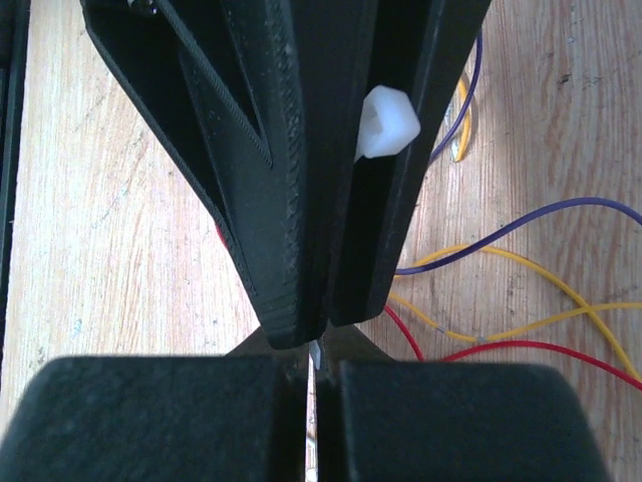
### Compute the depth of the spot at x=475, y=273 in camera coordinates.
6 inches.

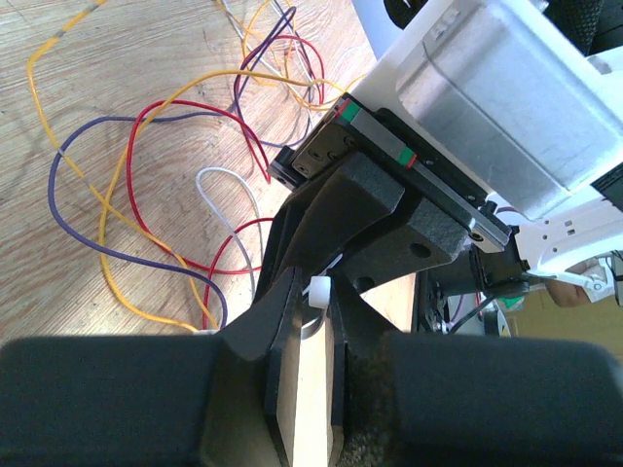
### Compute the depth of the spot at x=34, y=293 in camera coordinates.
5 inches.

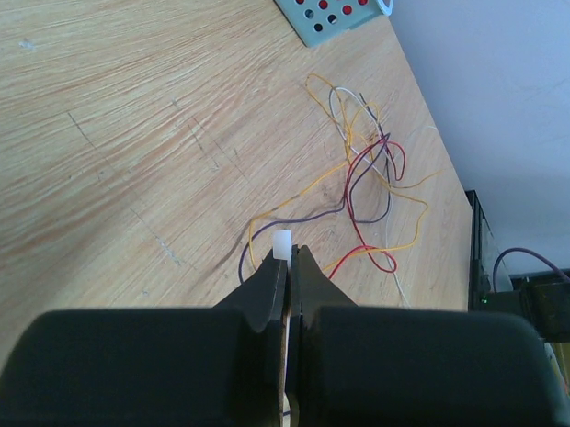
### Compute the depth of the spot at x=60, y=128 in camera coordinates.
6 inches.

